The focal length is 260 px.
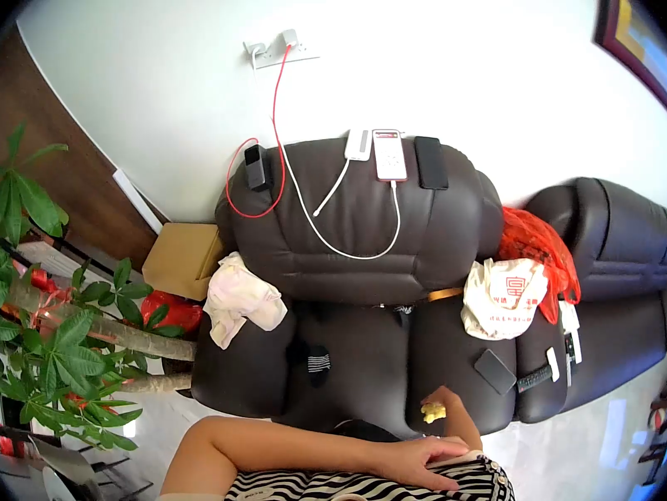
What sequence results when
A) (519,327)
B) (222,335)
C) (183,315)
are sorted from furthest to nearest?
(183,315) > (222,335) > (519,327)

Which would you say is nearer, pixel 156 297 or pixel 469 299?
pixel 469 299

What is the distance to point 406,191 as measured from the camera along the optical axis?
2.072 feet

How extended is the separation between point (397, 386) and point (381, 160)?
2.497 feet

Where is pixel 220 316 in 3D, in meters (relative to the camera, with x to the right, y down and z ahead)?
(-0.401, 0.231, 0.832)

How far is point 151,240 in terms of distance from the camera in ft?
3.293

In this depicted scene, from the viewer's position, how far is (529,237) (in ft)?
2.207

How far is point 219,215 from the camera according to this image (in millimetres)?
846

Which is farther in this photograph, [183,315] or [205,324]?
[183,315]

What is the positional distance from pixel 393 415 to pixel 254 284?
0.687 meters

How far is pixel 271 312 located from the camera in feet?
2.860

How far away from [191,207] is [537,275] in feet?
5.413

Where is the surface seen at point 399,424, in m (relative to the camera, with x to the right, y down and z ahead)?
(0.240, 0.615, 0.738)

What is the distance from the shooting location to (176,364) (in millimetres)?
1046

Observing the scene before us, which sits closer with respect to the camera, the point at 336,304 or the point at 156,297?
the point at 336,304

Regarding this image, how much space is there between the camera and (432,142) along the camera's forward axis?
2.029 ft

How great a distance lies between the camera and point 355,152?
62.5 centimetres

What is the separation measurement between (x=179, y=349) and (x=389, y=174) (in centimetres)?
93.6

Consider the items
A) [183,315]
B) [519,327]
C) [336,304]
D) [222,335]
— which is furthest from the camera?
[183,315]

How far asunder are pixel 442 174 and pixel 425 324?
550 mm

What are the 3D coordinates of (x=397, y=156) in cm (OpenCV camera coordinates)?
(16.5, -24.3, 62.1)

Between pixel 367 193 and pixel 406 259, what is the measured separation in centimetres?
25.1

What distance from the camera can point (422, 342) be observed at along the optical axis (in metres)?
0.844
